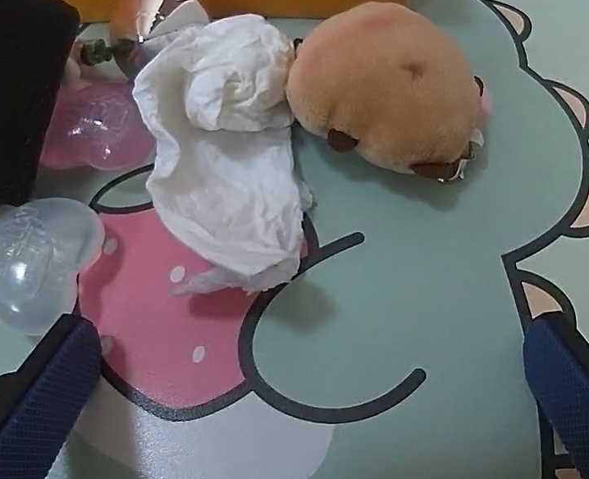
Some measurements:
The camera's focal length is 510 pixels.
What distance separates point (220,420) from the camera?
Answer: About 11.1cm.
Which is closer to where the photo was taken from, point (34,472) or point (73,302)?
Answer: Point (34,472).
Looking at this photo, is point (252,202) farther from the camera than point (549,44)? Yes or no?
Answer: No.
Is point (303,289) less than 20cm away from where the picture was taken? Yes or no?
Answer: Yes.
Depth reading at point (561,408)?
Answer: About 9.1cm.
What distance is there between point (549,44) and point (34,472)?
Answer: About 21.8cm.
